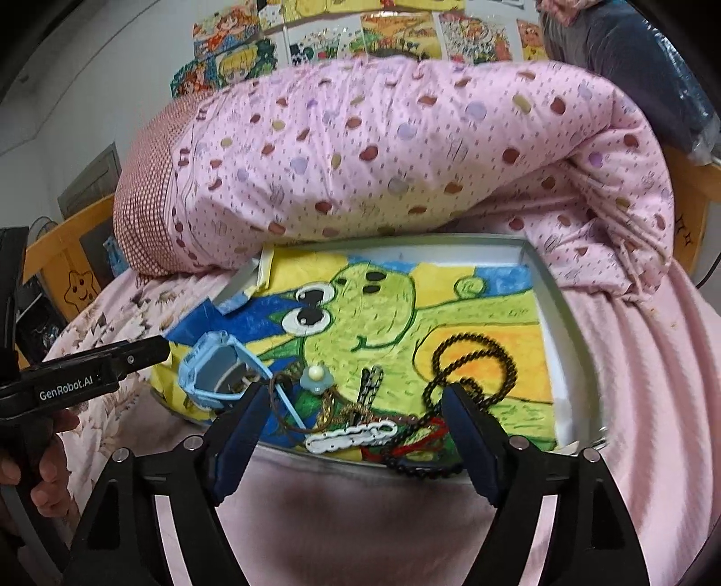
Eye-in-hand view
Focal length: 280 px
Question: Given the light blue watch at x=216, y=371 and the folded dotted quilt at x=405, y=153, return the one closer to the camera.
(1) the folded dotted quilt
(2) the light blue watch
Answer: 2

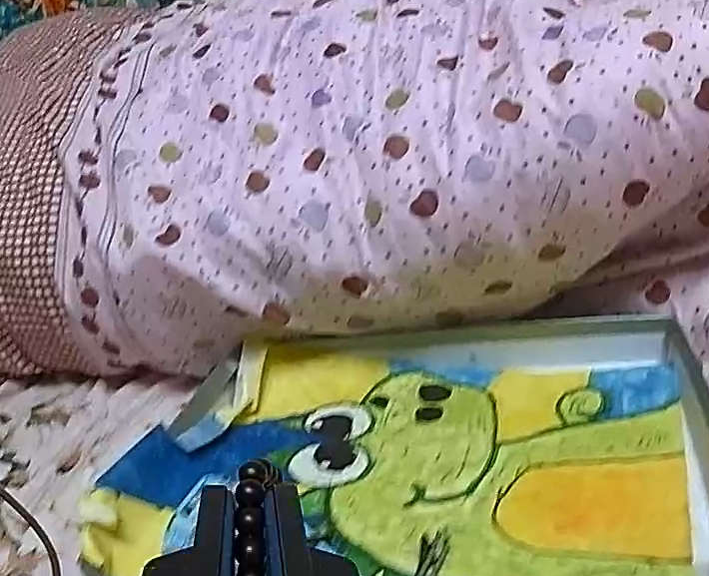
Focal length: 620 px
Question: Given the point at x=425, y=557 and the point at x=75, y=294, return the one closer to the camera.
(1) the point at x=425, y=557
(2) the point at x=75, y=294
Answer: 1

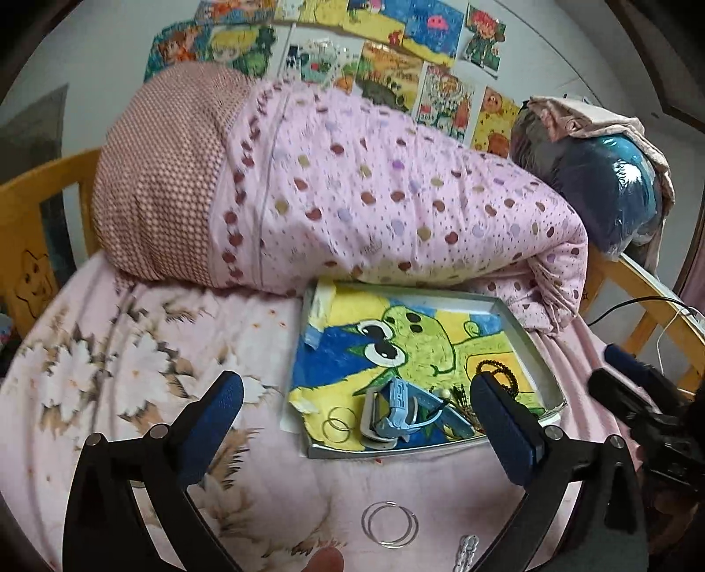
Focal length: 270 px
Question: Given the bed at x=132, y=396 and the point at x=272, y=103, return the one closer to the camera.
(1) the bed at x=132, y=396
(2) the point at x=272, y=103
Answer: 1

